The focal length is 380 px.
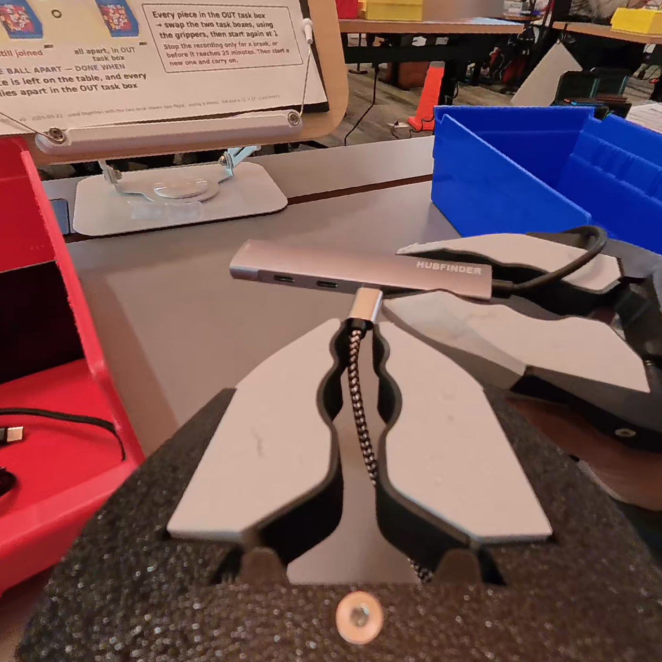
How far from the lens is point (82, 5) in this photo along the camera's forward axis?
0.317m

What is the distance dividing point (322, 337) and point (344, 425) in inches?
5.43

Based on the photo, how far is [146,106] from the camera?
1.102 feet

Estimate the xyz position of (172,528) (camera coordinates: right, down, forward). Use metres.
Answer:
(-0.026, 0.033, 0.064)

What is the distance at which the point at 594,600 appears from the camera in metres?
0.048

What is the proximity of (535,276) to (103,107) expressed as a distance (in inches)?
13.55

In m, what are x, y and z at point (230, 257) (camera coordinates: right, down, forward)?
(-0.095, -0.069, 0.391)

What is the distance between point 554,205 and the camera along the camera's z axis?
0.265 meters

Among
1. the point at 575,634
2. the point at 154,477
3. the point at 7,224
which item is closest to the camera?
the point at 575,634

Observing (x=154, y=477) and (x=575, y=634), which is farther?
(x=154, y=477)

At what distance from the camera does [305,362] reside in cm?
10.4

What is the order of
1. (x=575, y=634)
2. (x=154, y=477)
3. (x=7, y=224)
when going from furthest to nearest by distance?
(x=7, y=224), (x=154, y=477), (x=575, y=634)

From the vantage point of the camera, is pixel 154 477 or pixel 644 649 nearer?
pixel 644 649

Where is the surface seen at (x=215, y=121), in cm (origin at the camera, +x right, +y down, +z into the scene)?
(-9.6, -17.7, 35.1)

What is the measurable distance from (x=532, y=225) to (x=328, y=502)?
0.300 meters

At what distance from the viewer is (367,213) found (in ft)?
1.540

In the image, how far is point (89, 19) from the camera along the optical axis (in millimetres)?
320

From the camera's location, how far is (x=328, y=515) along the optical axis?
7.0 centimetres

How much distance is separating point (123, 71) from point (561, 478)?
0.404m

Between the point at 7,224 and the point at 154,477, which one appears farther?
the point at 7,224

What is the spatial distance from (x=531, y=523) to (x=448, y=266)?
4.23 inches

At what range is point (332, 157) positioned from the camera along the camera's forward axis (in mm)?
615

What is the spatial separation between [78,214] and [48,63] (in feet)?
0.532
